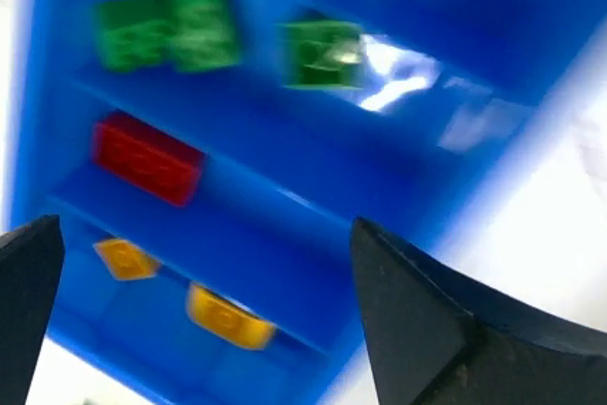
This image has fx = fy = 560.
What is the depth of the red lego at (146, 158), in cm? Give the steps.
Real size ≈ 6.9 cm
Edge pixels: (94, 132), (198, 184)
Apparent size = sqrt((198 - 94)^2 + (184 - 132)^2) = 116 px
Distance = focal length * real size / apparent size = 560 * 6.9 / 116 = 33.3 cm
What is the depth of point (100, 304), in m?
0.369
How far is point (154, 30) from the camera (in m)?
0.273
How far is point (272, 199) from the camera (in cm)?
32.9
